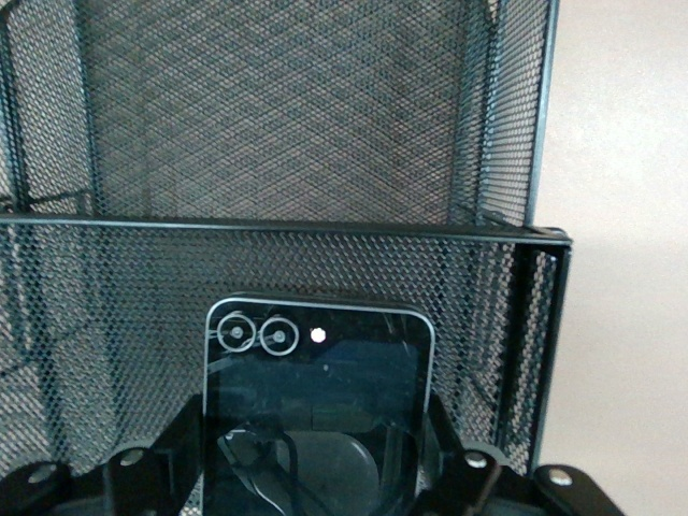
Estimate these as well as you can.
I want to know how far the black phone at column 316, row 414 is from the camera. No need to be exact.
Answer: 14 centimetres or so.
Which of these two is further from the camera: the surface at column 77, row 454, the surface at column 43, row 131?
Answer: The surface at column 77, row 454, I'd say.
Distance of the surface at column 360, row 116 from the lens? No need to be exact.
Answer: Approximately 27 centimetres.
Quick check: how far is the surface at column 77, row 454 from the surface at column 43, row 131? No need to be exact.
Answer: roughly 20 centimetres
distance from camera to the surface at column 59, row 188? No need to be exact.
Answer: Approximately 24 centimetres.
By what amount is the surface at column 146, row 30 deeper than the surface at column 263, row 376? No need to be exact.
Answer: Approximately 12 centimetres.
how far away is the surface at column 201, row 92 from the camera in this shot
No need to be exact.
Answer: About 26 centimetres.
